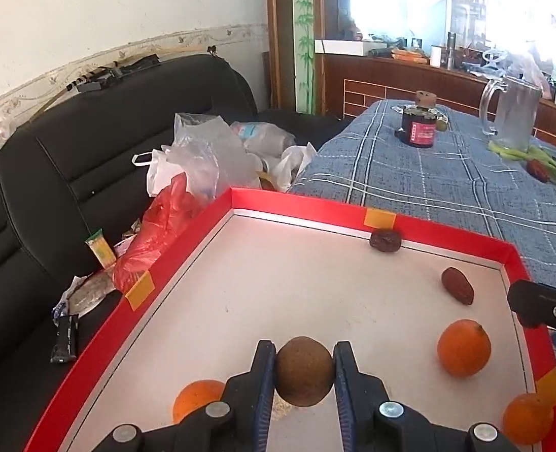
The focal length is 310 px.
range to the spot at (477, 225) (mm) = 281
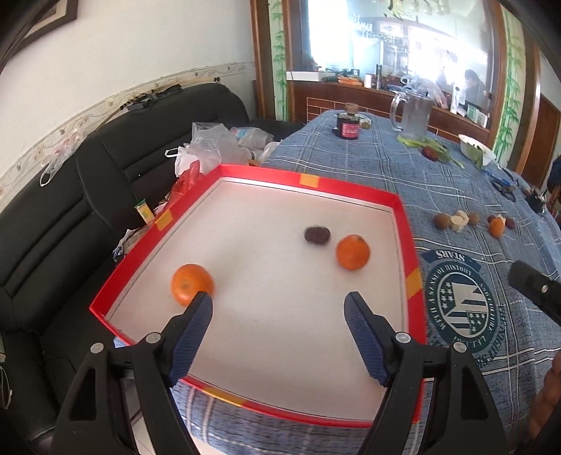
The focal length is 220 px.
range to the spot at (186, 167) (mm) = 753
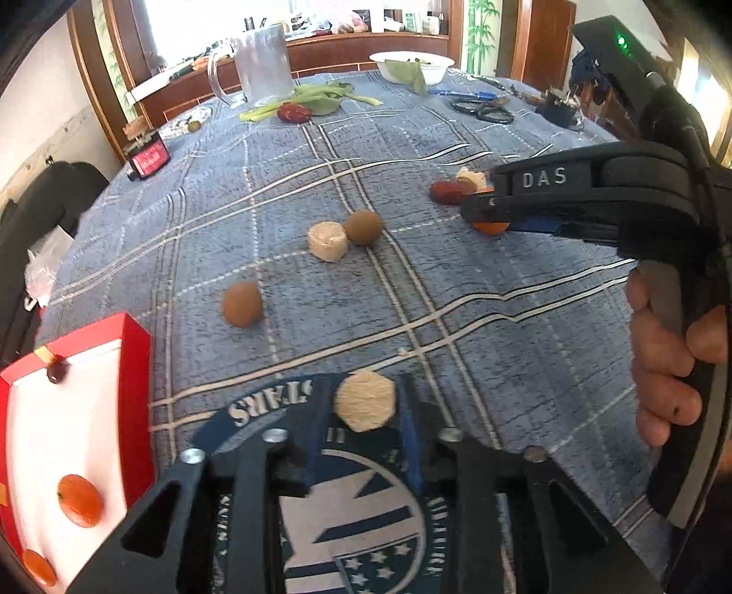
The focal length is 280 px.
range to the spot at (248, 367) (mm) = 136
